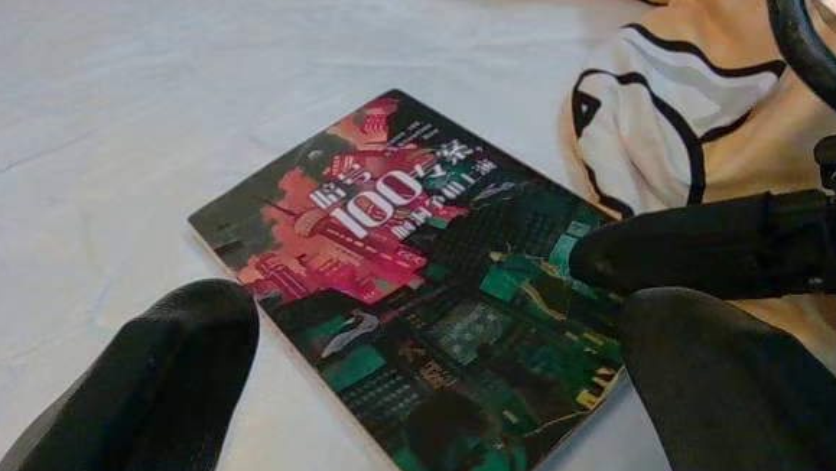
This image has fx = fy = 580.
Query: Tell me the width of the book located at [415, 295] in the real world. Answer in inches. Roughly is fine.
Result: 6in
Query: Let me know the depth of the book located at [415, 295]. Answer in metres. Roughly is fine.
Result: 0.25m
